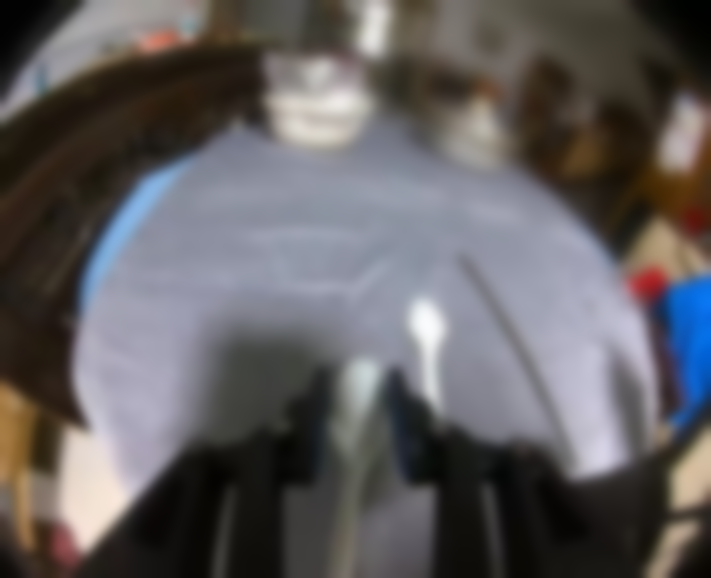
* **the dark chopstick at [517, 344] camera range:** 21.6 cm
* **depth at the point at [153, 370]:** 15.0 cm
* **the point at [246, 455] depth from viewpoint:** 6.2 cm
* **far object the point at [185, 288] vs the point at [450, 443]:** The point at [185, 288]
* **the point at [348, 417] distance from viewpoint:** 10.5 cm
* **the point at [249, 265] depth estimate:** 22.1 cm
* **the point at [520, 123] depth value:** 328.7 cm
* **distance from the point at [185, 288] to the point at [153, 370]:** 7.5 cm
